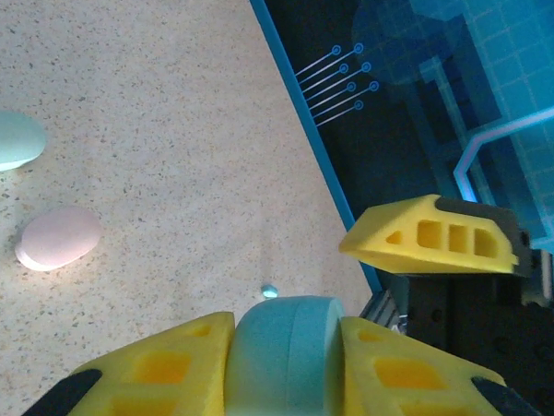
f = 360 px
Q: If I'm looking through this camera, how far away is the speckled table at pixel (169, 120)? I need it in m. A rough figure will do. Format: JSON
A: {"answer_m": 0.42}
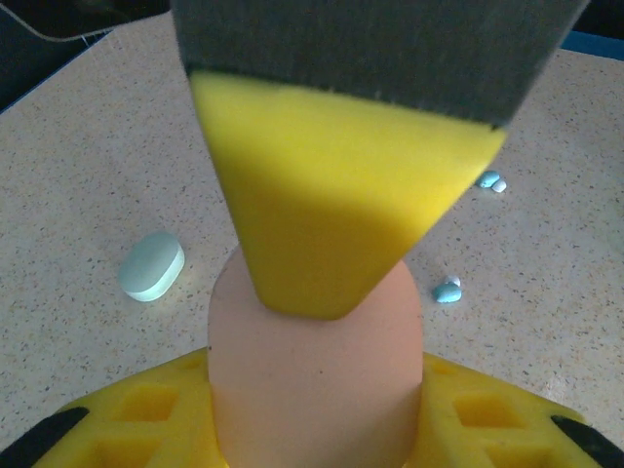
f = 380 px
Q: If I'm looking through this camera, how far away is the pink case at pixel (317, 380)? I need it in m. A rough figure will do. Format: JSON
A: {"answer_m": 0.07}
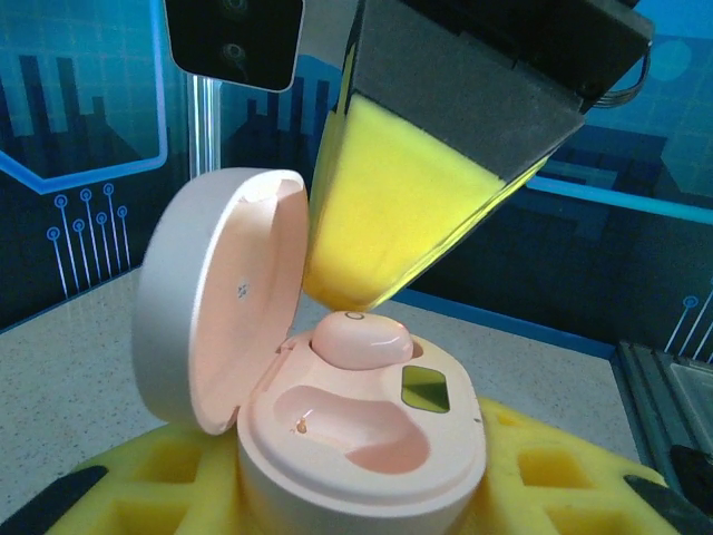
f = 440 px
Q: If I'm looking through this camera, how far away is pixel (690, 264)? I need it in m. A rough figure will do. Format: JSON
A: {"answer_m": 0.58}
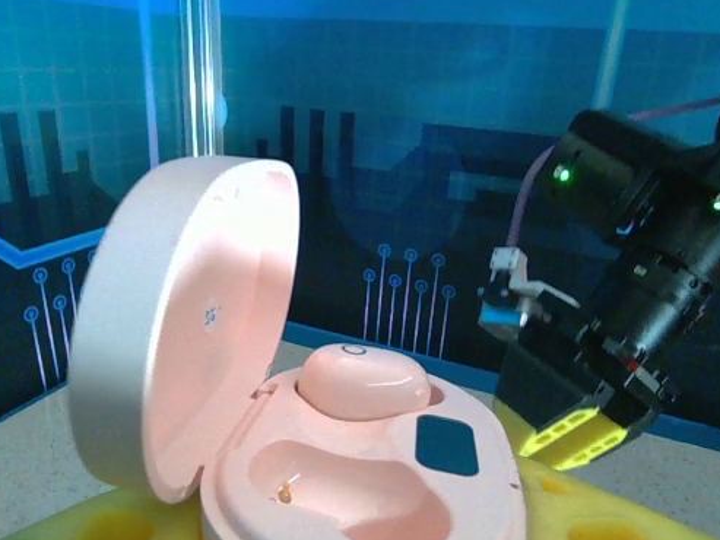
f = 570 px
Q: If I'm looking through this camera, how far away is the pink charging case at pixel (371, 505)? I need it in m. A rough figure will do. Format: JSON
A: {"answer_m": 0.07}
